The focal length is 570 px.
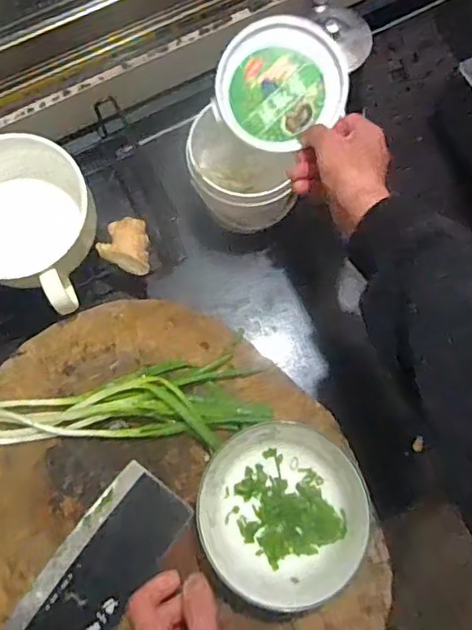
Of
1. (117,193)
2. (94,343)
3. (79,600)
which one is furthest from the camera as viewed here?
(117,193)

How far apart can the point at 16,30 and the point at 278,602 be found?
61.3 centimetres

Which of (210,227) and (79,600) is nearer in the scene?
(79,600)

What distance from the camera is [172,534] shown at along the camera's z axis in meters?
0.531

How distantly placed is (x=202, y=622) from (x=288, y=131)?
42.7 cm

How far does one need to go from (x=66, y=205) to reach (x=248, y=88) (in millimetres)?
229

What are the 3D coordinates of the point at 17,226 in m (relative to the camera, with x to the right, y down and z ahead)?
(-0.224, -0.092, 0.572)

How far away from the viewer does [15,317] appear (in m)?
0.650

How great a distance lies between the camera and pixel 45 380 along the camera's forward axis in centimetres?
57.2

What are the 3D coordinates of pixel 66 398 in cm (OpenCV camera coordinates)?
(-16.7, 8.1, 56.8)

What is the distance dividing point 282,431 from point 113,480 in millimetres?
168

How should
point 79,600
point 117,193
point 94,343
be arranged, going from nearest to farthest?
point 79,600, point 94,343, point 117,193

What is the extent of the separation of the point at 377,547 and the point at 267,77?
0.445 metres

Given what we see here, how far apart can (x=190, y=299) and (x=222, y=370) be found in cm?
14.0

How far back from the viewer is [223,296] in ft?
2.235

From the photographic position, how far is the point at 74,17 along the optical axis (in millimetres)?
610

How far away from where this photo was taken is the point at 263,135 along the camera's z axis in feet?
1.808

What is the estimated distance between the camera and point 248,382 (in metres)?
0.572

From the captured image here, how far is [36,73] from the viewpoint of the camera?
0.625 m

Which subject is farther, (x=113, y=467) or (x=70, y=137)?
(x=70, y=137)

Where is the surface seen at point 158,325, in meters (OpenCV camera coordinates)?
(-0.080, 0.010, 0.591)

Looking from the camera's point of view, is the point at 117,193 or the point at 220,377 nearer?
the point at 220,377

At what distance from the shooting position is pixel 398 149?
0.749 m
